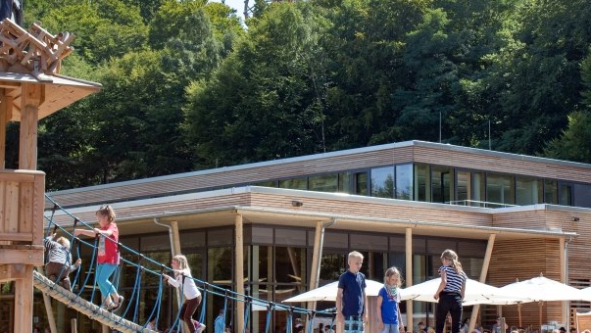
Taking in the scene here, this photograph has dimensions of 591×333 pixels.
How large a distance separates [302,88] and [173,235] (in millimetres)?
32878

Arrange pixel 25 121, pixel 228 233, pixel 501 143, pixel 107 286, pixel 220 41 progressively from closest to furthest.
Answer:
pixel 25 121 → pixel 107 286 → pixel 228 233 → pixel 501 143 → pixel 220 41

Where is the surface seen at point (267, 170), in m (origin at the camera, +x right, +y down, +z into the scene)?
(-0.96, 0.15, 40.01)

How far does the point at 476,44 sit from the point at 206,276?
33.3m

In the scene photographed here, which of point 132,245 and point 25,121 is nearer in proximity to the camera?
point 25,121

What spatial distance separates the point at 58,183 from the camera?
63946 millimetres

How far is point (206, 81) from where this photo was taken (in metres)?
63.4

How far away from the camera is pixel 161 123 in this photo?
209 ft

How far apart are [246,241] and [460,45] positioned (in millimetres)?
32844

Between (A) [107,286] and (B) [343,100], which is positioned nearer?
(A) [107,286]

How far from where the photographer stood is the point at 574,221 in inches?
1368

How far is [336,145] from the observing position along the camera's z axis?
6134 centimetres

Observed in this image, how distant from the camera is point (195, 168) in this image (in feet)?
205

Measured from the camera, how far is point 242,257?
28.5m

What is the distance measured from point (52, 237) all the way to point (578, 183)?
27851 mm

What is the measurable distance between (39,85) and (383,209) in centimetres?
1751

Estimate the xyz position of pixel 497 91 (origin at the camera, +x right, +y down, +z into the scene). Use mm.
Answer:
(9748, -3618, 57082)

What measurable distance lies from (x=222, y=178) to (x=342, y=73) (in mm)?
22158

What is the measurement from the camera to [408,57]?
6006cm

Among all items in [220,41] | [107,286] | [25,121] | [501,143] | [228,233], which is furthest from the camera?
[220,41]

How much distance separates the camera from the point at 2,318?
3849 centimetres

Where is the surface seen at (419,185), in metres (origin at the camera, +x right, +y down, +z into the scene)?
(3.90, 0.60, 37.20)

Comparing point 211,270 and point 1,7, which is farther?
point 211,270
